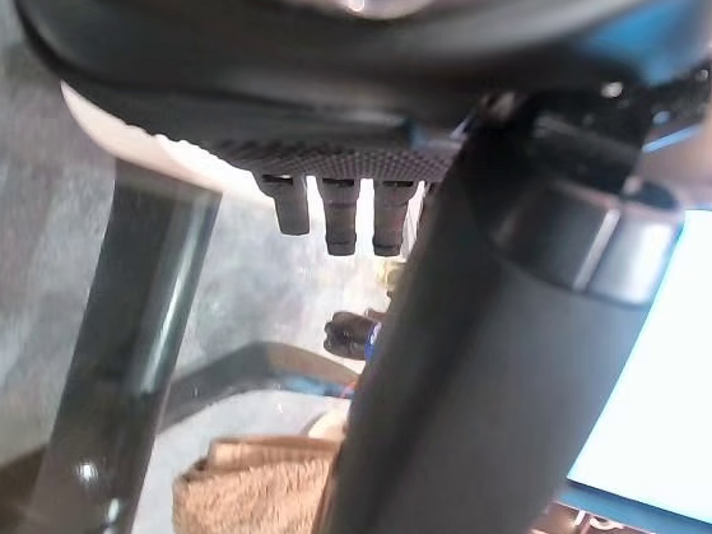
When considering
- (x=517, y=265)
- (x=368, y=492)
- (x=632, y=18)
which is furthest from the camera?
(x=368, y=492)

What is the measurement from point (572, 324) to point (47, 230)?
681mm

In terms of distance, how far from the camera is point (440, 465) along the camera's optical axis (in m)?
0.075

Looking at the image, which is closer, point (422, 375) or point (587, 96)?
point (587, 96)

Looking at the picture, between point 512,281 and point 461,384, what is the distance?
0.022 m

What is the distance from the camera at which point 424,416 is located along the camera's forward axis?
7.7 cm

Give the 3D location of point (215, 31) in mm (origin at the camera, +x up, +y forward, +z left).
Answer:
(29, 49, 17)

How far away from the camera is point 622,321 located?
62mm

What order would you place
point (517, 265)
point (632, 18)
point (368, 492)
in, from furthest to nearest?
point (368, 492) → point (517, 265) → point (632, 18)

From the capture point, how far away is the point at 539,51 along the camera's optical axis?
0.050 m

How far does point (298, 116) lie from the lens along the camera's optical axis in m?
0.062

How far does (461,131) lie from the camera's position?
0.212 feet

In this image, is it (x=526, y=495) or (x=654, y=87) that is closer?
(x=654, y=87)

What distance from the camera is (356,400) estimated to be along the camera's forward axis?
0.306 feet

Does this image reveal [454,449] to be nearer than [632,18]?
No

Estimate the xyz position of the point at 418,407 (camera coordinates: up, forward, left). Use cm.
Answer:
(-2.8, 7.8, -1.3)

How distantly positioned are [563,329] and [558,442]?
0.91 inches

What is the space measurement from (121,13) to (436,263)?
0.194 ft

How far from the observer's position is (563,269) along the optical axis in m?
0.060

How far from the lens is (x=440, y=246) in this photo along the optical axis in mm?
74

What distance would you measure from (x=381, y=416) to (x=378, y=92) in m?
0.065

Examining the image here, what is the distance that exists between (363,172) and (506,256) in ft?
0.140

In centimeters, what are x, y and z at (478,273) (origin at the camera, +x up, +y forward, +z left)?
(-0.1, 6.8, -2.2)
